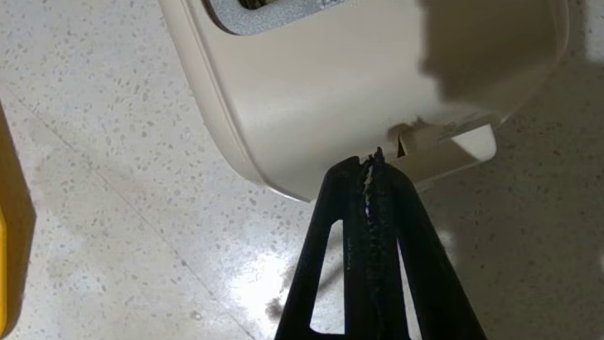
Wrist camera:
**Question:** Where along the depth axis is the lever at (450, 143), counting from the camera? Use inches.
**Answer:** 7.3 in.

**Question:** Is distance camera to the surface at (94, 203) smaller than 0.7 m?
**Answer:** Yes.

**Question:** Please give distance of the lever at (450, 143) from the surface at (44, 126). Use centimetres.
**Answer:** 29.3 cm.

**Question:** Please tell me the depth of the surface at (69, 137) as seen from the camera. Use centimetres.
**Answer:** 36.5 cm.

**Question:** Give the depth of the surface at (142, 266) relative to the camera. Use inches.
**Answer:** 13.9 in.

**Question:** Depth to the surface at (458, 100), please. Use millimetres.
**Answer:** 179 mm.

